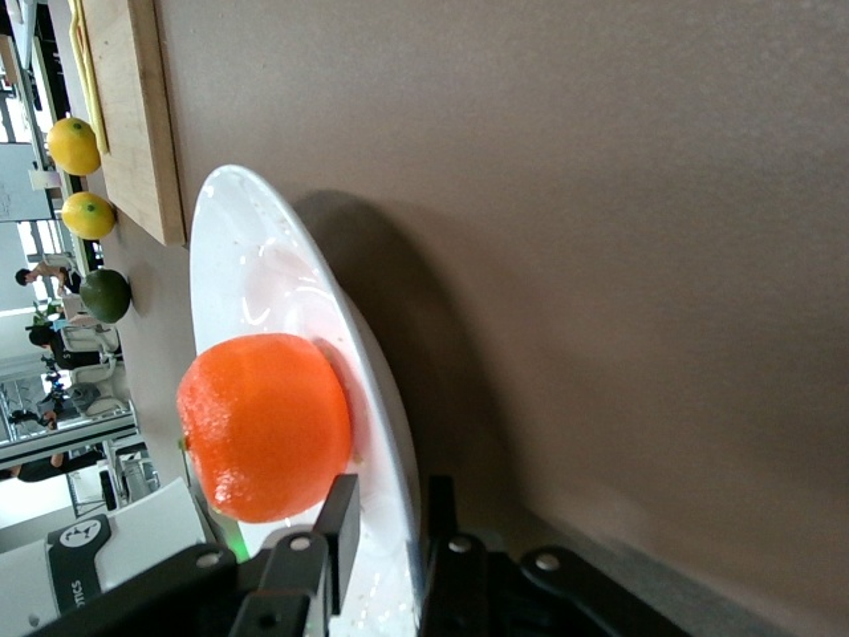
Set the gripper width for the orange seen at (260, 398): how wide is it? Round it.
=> 2 inches
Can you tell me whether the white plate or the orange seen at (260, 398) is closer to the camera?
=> the orange
